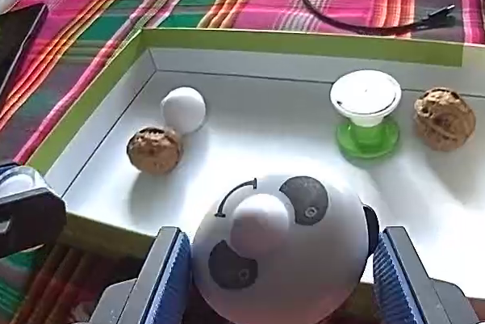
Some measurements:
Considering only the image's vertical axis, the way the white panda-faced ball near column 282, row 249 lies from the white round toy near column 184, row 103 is down.
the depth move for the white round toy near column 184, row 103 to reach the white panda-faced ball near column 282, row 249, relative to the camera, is closer
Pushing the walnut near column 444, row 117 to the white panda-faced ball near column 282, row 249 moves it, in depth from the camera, closer
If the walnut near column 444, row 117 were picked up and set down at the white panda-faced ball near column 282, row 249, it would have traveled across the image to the left.
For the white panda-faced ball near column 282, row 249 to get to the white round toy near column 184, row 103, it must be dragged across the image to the left.
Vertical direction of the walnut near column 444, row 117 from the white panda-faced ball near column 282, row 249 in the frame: up
